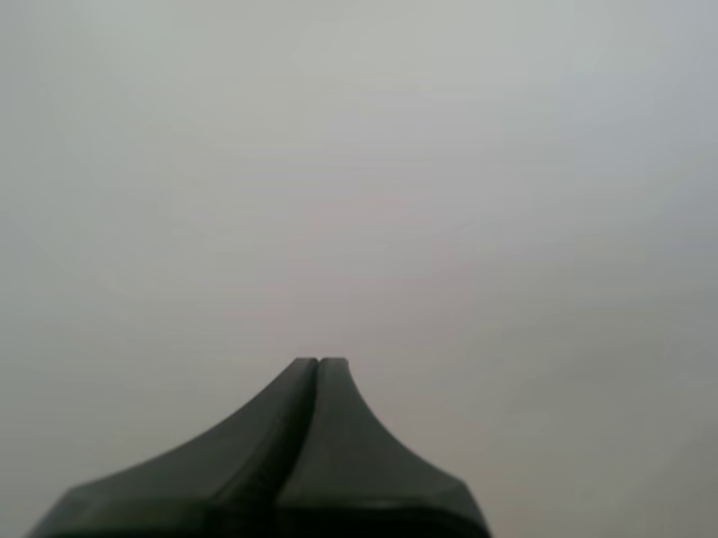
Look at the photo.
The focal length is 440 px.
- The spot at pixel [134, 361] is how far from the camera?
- approx. 35 cm
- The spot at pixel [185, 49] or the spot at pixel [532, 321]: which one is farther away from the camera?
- the spot at pixel [532, 321]
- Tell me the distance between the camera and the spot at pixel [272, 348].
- approx. 36 cm
